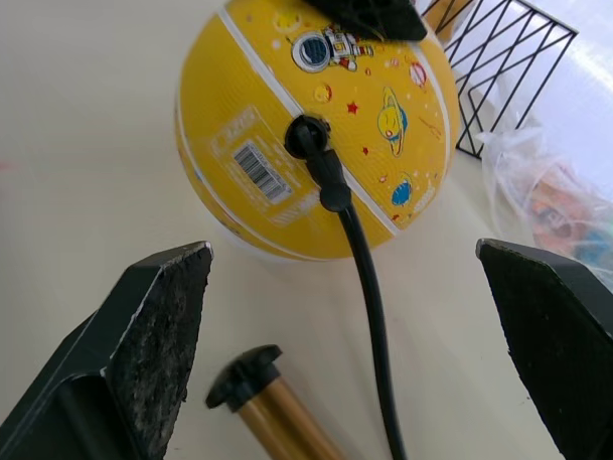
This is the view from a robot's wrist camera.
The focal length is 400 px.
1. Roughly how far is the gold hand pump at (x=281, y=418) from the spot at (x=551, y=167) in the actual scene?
484 mm
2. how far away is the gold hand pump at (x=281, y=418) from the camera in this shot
202 mm
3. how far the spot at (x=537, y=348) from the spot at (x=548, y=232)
421 mm
